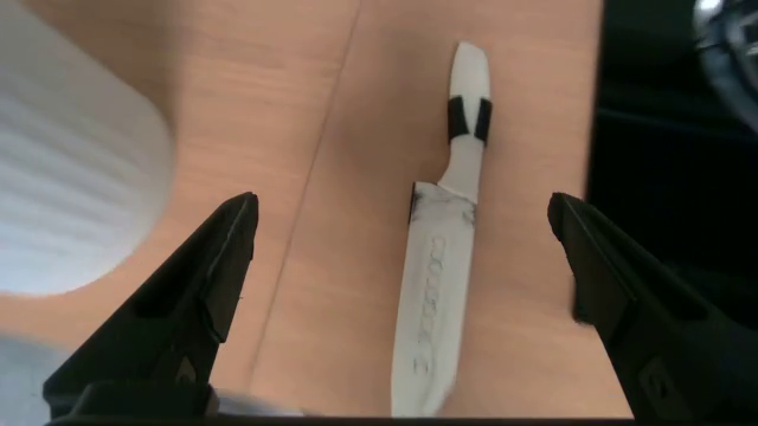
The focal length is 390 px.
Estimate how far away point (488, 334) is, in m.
0.25
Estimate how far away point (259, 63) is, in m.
0.32
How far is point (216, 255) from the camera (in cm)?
9.6
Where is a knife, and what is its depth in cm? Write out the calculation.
Position in the image: (443, 201)
Edge pixels: (410, 226), (472, 235)
Apparent span = sqrt((472 - 410)**2 + (235 - 226)**2) = 63 px
True span ~ 4.4 cm
Depth = focal length * true span / apparent span = 390 * 4.4 / 63 = 27.2 cm
